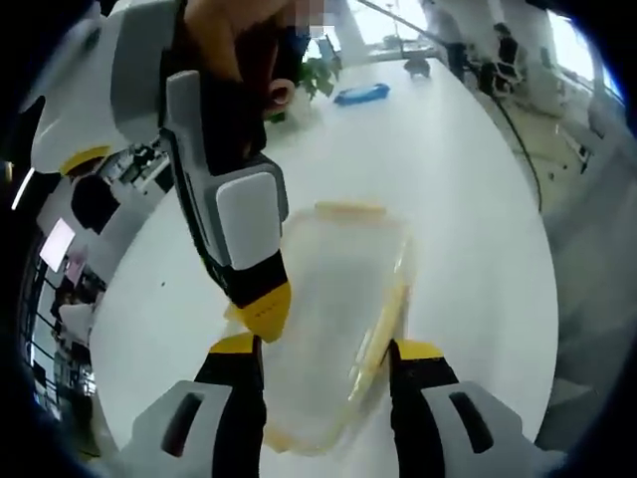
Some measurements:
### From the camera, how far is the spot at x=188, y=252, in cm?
38 centimetres

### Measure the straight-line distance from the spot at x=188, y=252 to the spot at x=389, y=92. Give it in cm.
73 centimetres

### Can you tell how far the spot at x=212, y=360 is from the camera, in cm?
7 centimetres

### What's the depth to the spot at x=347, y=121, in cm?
47 centimetres

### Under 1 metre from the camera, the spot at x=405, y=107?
yes

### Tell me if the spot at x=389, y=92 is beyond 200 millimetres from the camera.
yes

